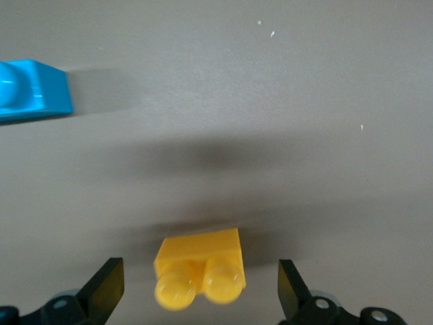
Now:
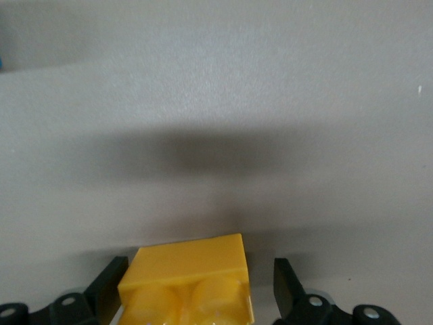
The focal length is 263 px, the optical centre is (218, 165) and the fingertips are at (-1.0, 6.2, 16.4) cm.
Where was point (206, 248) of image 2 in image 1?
[212, 237]
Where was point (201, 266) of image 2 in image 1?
[210, 249]
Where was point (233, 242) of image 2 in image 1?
[232, 233]
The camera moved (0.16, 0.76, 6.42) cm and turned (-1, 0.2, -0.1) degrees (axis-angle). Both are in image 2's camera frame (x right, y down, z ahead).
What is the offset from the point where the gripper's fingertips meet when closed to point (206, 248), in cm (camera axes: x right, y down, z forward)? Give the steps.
In image 1: (212, 237)
Lens distortion: small
Without the rotation = (212, 237) rotated by (1, -0.2, 0.1) degrees = (211, 232)
Parallax in y = 232 − 248 = -16 px
Pixels from centre = 232 − 165 = 67 px
Depth = (focal length × move down − pixels from centre × move ahead) ÷ parallax = (263 × 0.76 − 67 × 6.42) ÷ (-16) = (199.88 − 430.14) ÷ (-16) = -230.26 ÷ (-16) = 14.4 cm
Right of the camera = (x − centre x) × depth ÷ focal length = (206 − 218) × 14.4 ÷ 263 = -0.7 cm
Down from the camera = (y − centre y) × depth ÷ focal length = (248 − 165) × 14.4 ÷ 263 = 4.5 cm
Offset = (right, down, depth) − fingertips = (-0.7, 4.5, 14.4) − (-1.0, 6.2, 16.4) = (0.3, -1.7, -2.0) cm
Would the fingertips close on that exact spot? no
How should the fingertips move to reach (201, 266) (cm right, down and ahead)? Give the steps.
In image 1: (210, 249)
Lens distortion: small
Without the rotation = (210, 249) rotated by (1, -0.2, 0.1) degrees = (209, 244)
Parallax in y = 244 − 266 = -22 px
Pixels from centre = 244 − 165 = 79 px
Depth = (focal length × move down − pixels from centre × move ahead) ÷ parallax = (263 × 0.76 − 79 × 6.42) ÷ (-22) = (199.88 − 507.18) ÷ (-22) = -307.3 ÷ (-22) = 14.0 cm
Right of the camera = (x − centre x) × depth ÷ focal length = (201 − 218) × 14.0 ÷ 263 = -0.9 cm
Down from the camera = (y − centre y) × depth ÷ focal length = (266 − 165) × 14.0 ÷ 263 = 5.4 cm
Offset = (right, down, depth) − fingertips = (-0.9, 5.4, 14.0) − (-1.0, 6.2, 16.4) = (0.1, -0.8, -2.4) cm
Would the fingertips close on that exact spot? maybe
